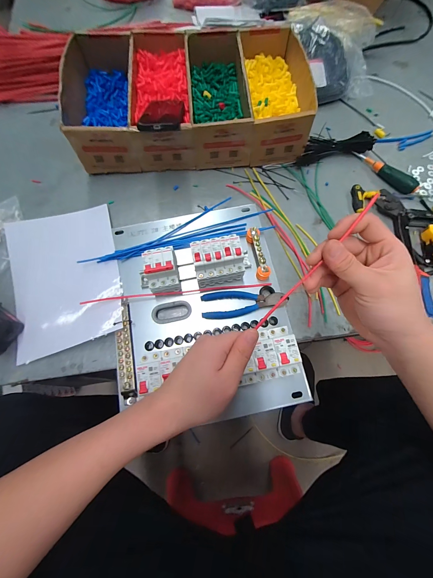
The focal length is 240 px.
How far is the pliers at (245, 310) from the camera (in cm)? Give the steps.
Edges: (202, 315), (283, 294)
Physical span parallel to the image plane ~ 15.7 cm
Span in pixels = sqrt((283 - 202)**2 + (315 - 294)**2) = 84 px
Depth = focal length * physical span / span in pixels = 240 * 15.7 / 84 = 44.9 cm
